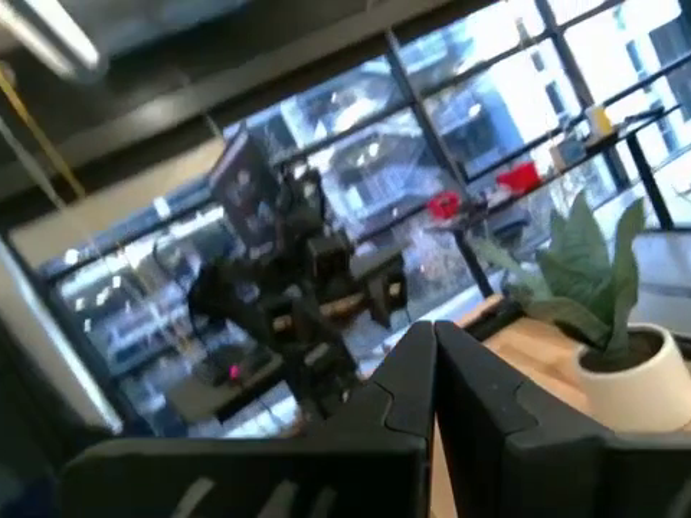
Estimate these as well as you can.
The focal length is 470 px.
Need depth of point <151, 272> from the camera. (Unit: feet)
Approx. 11.4 feet.
Need depth of point <387, 130> from the camera. (Unit: feet)
Approx. 12.0 feet.
Need depth of point <575, 255> from the camera. (Unit: feet)
Approx. 1.6 feet.
Need depth of point <311, 41> from the camera. (Unit: feet)
Approx. 11.3 feet.
Need depth of point <255, 39> from the camera. (Unit: feet)
Approx. 11.1 feet.
